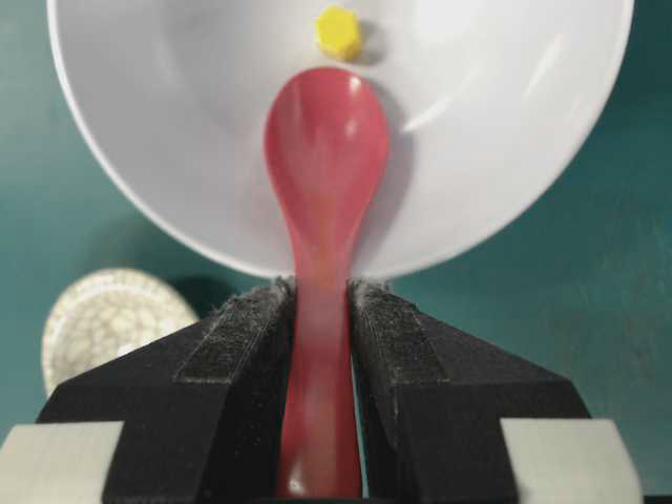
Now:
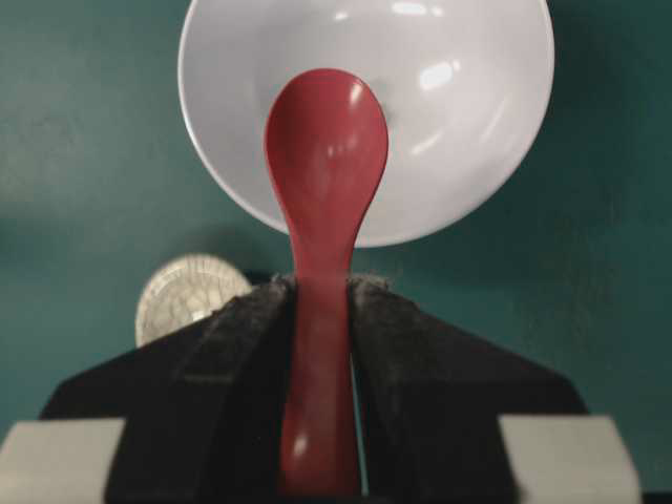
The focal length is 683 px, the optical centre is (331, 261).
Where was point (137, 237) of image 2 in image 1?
[42, 226]
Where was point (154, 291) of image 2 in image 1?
[63, 316]
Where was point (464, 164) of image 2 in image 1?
[487, 142]
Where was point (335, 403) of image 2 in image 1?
moved
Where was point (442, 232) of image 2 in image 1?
hidden
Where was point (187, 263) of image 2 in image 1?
[103, 280]
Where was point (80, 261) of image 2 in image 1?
out of view
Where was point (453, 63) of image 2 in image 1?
out of view
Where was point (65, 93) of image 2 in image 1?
out of view
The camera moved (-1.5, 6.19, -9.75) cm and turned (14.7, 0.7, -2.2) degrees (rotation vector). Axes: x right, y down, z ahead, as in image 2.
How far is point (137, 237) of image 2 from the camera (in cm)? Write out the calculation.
In image 1: (42, 226)
Lens distortion: small
With the camera's turn undone = (42, 226) rotated by (-14.7, -0.7, 2.2) degrees = (25, 392)
Disparity in y = 392 - 237 = 155 px
Pixels from centre = 392 - 261 = 131 px
Depth = (focal length * move down - pixels from centre * move ahead) / disparity = (683 * 6.19 - 131 * (-9.75)) / 155 = (4227.77 - (-1277.25)) / 155 = 5505.02 / 155 = 35.5 cm
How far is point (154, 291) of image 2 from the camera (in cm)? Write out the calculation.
In image 1: (63, 316)
Lens distortion: small
With the camera's turn undone = (63, 316) rotated by (-14.7, -0.7, 2.2) degrees = (33, 489)
Disparity in y = 489 - 291 = 198 px
Pixels from centre = 489 - 261 = 228 px
Depth = (focal length * move down - pixels from centre * move ahead) / disparity = (683 * 6.19 - 228 * (-9.75)) / 198 = (4227.77 - (-2223)) / 198 = 6450.77 / 198 = 32.6 cm
